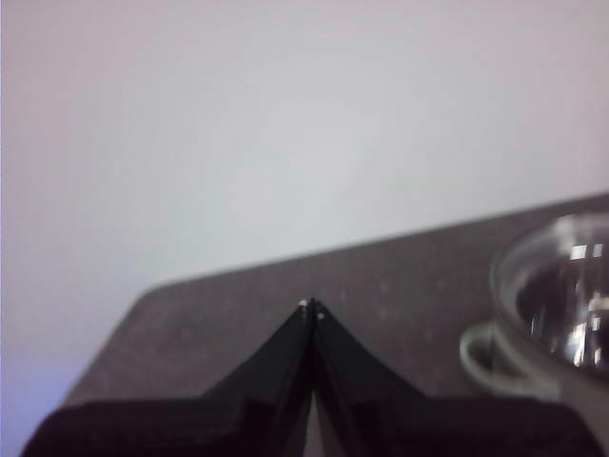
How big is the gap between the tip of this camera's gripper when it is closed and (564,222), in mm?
334

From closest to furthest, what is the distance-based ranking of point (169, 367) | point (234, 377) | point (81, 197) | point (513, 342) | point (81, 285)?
point (234, 377) → point (513, 342) → point (169, 367) → point (81, 197) → point (81, 285)

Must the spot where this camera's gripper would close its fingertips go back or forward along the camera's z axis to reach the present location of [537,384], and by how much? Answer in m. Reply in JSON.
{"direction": "forward", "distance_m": 0.121}

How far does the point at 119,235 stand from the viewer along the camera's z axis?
2.574ft

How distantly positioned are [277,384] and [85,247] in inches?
31.95

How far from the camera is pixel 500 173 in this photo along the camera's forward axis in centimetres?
79.9

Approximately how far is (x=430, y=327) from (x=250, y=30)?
1.725 ft

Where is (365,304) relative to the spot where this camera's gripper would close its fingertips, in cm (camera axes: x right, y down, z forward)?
(7.7, 8.0, 48.0)

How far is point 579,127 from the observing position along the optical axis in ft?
2.560

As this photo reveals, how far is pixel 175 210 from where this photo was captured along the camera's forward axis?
2.550 ft

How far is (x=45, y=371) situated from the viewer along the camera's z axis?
2.842 ft

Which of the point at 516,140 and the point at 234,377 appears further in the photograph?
the point at 516,140

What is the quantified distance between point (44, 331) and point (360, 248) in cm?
62.8

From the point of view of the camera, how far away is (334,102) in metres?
0.736

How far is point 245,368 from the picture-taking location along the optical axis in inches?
3.54

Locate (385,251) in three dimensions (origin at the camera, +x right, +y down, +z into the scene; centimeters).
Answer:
(13.1, 4.0, 76.3)

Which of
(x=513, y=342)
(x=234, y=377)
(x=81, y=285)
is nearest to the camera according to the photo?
(x=234, y=377)

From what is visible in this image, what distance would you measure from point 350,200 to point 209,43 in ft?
1.159

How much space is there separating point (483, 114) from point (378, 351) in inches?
18.97

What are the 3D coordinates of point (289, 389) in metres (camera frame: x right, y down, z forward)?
(-0.004, 0.033, 0.089)

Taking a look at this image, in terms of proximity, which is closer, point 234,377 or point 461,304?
point 234,377

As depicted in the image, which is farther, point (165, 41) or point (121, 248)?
point (121, 248)

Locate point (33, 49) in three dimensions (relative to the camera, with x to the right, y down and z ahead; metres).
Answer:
(-0.438, -0.283, 0.682)

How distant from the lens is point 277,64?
0.712 meters

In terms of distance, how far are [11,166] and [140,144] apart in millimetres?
220

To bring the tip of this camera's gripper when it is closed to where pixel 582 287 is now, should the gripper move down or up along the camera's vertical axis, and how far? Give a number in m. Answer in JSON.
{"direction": "down", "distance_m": 0.023}

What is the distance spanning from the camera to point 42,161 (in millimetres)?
737
